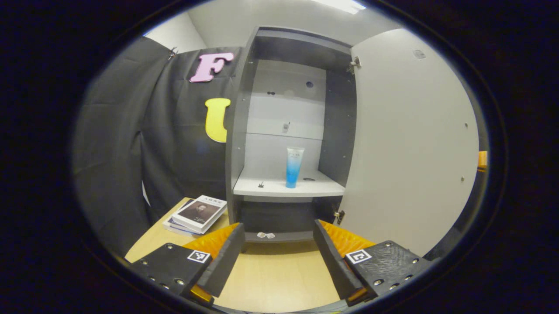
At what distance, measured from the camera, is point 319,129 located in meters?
0.709

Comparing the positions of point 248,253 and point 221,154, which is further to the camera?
point 221,154

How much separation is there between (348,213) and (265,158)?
1.557 ft

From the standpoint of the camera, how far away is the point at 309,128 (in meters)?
0.699

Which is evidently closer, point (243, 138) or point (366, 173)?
point (366, 173)

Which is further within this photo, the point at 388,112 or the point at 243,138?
the point at 243,138

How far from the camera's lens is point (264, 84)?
2.016 ft

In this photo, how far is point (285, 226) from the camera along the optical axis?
1.870ft

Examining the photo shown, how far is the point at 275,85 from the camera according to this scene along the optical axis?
0.623 m

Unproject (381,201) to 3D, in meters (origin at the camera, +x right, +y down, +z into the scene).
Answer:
(0.262, 0.125, 0.273)

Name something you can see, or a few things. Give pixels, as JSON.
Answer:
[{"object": "blue-and-clear tube", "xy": [293, 167]}, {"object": "grey cabinet", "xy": [238, 131]}, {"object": "wooden table", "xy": [275, 279]}]

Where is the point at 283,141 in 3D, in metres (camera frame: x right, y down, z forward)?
(0.021, -0.097, 0.692)

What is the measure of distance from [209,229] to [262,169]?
0.466 m

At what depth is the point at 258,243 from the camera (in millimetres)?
564

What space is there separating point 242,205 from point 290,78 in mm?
817

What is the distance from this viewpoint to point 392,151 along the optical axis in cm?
25.3

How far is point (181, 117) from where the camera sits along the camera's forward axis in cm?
77.6

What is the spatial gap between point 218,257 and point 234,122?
13.43 inches
